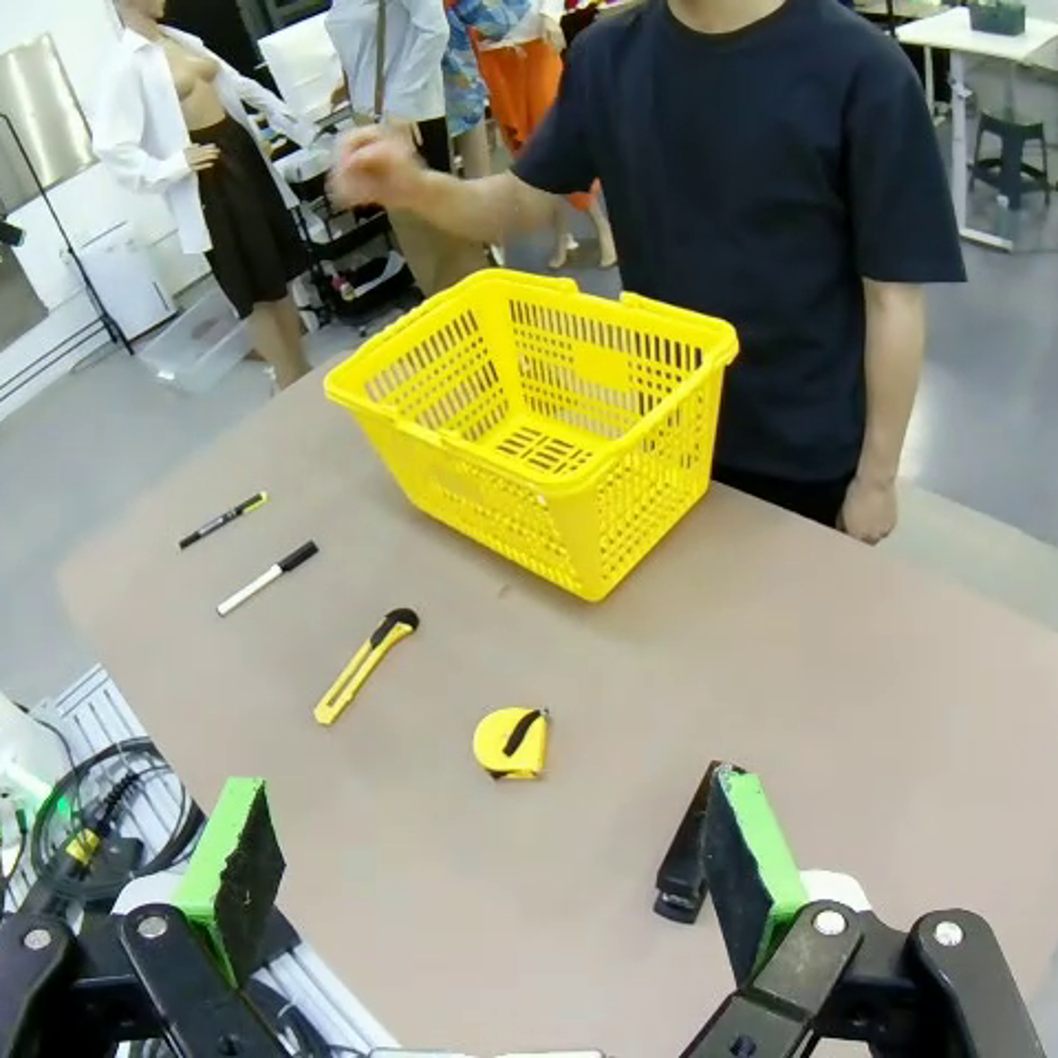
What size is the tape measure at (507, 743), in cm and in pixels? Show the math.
Physical size ≈ 6.1 cm
Endpoints: (472, 743), (545, 743)
Size in pixels = 545 − 472 = 73 px
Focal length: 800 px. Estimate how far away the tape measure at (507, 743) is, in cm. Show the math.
Distance from the camera = focal length × physical size / size in pixels = 800 × 6.1 / 73 = 66.8 cm
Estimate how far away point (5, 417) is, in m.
3.83
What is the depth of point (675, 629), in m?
0.70
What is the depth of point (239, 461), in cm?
109.9
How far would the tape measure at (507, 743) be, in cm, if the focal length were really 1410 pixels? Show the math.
Distance from the camera = focal length × physical size / size in pixels = 1410 × 6.1 / 73 = 117.8 cm
